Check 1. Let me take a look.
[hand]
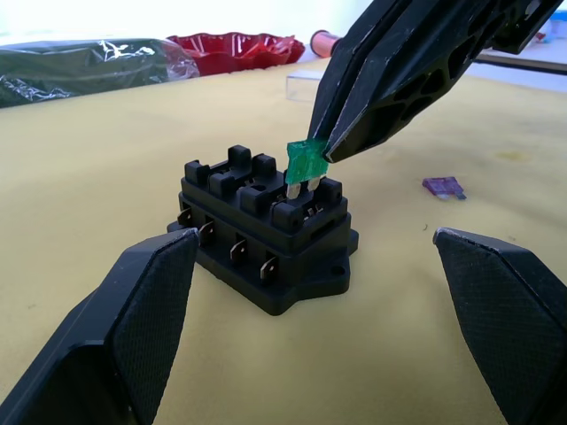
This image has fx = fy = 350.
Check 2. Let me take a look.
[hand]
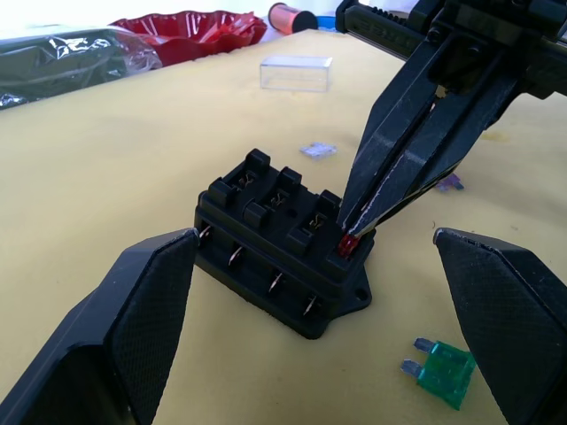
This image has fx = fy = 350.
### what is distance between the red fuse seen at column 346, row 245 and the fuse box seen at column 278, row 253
0.025 meters

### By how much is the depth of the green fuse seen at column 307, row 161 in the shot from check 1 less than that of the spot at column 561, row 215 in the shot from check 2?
0.066 meters

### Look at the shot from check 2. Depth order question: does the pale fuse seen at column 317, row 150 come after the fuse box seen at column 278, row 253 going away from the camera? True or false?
True

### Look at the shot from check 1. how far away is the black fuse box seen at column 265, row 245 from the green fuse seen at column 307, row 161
0.033 meters

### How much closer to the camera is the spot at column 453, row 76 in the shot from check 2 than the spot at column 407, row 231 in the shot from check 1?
0.043 meters

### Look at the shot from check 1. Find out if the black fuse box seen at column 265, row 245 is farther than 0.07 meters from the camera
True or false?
True

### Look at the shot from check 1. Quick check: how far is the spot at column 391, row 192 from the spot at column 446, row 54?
0.111 meters

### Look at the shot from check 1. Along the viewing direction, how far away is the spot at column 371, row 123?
0.104 meters

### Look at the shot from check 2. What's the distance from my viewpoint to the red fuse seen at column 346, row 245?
0.120 meters

